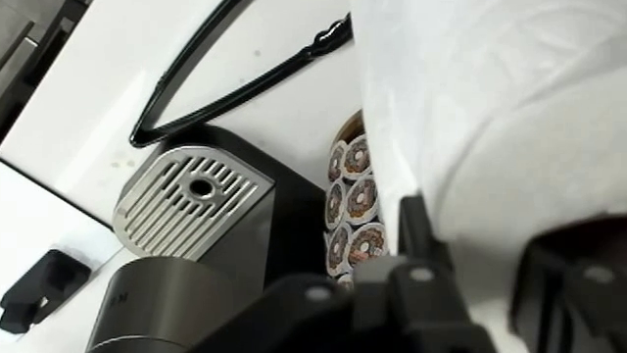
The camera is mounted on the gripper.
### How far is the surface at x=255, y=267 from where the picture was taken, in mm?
Approximately 717 mm

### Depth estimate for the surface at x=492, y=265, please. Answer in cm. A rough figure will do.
Approximately 15 cm

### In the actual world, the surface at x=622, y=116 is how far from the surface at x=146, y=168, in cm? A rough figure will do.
Approximately 71 cm

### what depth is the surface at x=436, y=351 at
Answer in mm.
Approximately 99 mm

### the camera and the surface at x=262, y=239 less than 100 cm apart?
Yes

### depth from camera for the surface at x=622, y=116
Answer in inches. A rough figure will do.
Approximately 5 in

